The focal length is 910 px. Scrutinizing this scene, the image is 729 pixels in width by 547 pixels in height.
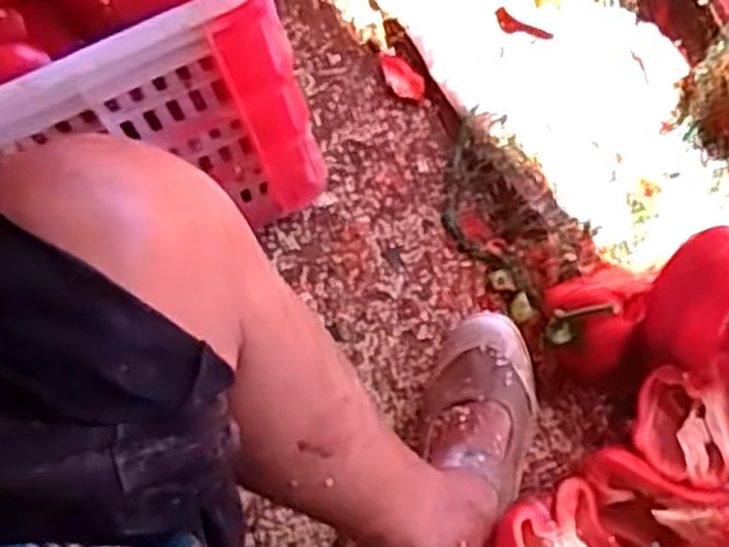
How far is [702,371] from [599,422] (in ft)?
0.350

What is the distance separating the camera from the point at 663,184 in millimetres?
778

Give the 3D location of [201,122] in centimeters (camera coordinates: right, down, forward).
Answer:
(-11.1, -10.4, 67.2)

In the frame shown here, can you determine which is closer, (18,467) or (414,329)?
(18,467)

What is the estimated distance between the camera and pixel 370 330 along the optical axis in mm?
797

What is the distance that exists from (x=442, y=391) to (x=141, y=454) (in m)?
0.372

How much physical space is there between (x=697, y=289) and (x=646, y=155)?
0.169 m

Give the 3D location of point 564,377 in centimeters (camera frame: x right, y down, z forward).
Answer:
(17.0, 8.8, 75.6)

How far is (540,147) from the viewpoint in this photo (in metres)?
0.810

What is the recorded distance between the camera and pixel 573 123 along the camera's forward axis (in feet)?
2.675

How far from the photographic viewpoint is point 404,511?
557mm

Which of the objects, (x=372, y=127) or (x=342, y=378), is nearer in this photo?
(x=342, y=378)

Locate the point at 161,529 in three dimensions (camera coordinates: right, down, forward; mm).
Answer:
(-88, 113, 411)

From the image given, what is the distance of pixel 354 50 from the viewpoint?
0.898m

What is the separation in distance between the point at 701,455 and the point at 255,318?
391 mm

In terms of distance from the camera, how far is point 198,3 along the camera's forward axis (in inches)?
22.24

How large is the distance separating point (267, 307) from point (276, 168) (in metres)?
0.337

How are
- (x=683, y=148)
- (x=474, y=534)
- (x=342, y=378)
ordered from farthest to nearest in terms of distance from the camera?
(x=683, y=148), (x=474, y=534), (x=342, y=378)

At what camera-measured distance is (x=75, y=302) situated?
0.384 metres

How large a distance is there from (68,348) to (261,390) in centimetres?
10.5

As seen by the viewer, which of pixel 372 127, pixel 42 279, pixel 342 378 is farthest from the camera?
pixel 372 127

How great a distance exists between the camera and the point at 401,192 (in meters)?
0.837
